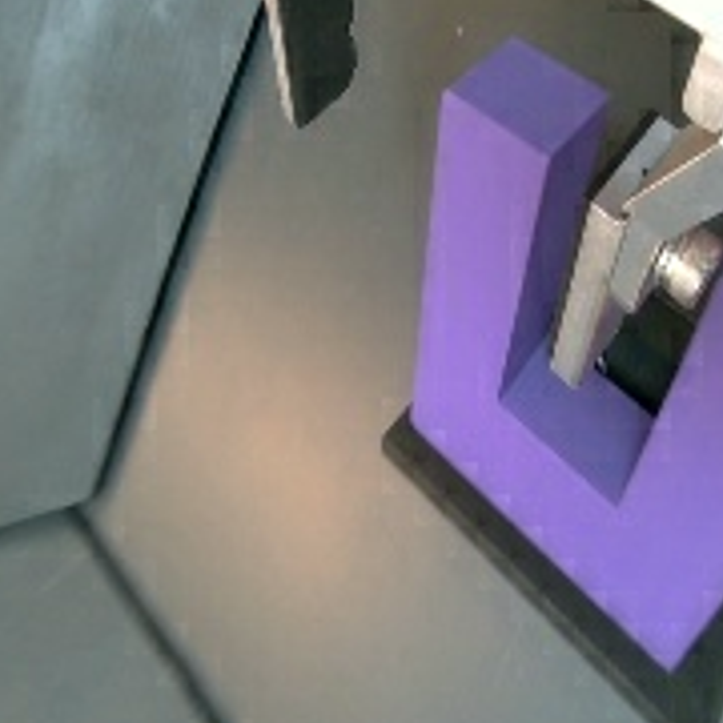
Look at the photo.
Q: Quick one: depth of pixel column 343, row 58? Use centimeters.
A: 15.0 cm from the camera.
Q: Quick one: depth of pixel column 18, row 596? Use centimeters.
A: 33.7 cm from the camera.
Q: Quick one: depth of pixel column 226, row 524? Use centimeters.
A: 30.7 cm from the camera.
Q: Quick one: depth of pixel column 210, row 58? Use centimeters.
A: 29.2 cm from the camera.
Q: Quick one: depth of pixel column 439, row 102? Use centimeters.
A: 25.0 cm from the camera.
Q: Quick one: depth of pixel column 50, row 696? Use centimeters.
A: 31.2 cm from the camera.
